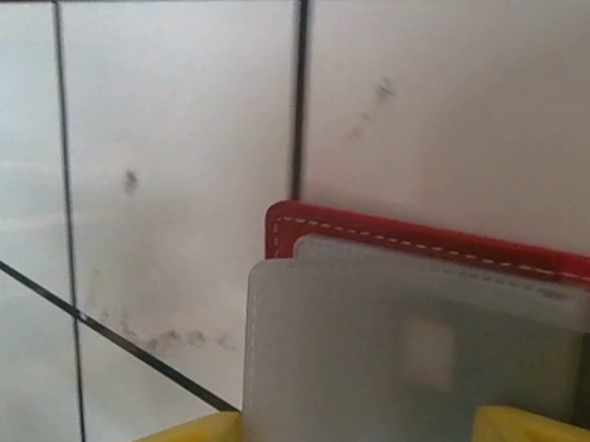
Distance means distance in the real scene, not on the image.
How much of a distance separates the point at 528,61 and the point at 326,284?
5.6cm

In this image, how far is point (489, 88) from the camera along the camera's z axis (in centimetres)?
8.8

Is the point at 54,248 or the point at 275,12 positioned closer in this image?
the point at 275,12

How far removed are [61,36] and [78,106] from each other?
0.02 metres

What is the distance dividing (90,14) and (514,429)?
0.15 meters

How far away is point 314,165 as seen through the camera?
4.59 inches

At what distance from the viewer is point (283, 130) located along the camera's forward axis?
121 mm

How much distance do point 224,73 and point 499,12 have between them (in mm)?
65

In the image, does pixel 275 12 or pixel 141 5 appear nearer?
pixel 275 12

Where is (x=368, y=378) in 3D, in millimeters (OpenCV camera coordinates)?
(14, 30, 112)

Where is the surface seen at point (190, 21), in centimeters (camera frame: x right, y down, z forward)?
(-2.4, -4.5, 13.7)

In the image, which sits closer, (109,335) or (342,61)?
(342,61)

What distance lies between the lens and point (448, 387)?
0.10 meters

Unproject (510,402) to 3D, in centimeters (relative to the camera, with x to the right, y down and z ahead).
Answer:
(3.5, 3.0, 9.4)

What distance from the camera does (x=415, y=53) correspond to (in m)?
0.10

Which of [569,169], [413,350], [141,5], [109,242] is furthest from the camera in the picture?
[109,242]

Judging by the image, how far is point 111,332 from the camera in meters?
0.19

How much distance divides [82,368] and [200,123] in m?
0.11

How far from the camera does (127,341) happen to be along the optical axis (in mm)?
182

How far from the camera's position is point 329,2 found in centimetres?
10.8

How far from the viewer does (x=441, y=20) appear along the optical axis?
0.303ft

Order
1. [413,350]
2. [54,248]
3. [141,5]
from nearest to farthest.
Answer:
[413,350]
[141,5]
[54,248]

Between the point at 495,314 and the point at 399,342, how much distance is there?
0.066 ft
